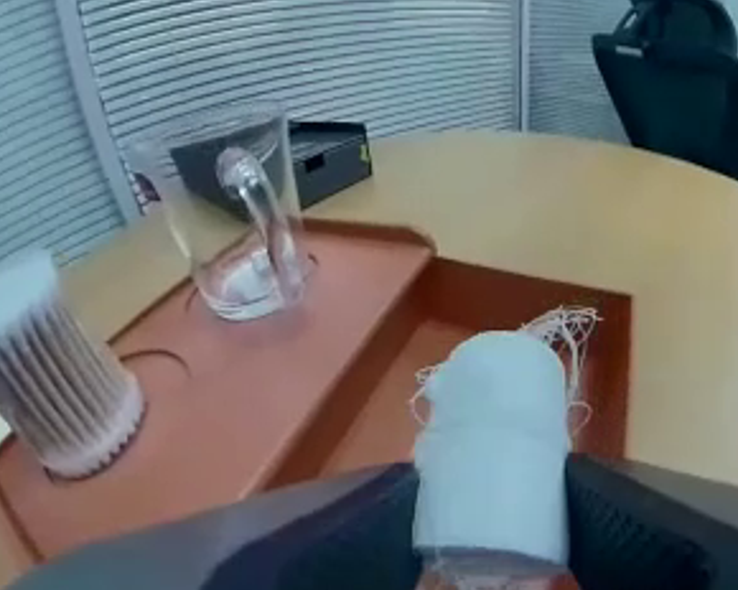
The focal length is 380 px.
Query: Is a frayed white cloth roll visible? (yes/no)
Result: yes
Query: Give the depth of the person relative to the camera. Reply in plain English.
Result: There isn't a person in this view.
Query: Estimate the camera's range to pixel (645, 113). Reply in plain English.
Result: Roughly 0.718 m.
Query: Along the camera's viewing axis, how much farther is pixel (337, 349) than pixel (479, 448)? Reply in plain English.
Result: It's 0.093 m deeper.
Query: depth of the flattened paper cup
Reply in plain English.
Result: I can't answer that: there isn't a flattened paper cup in the photo.
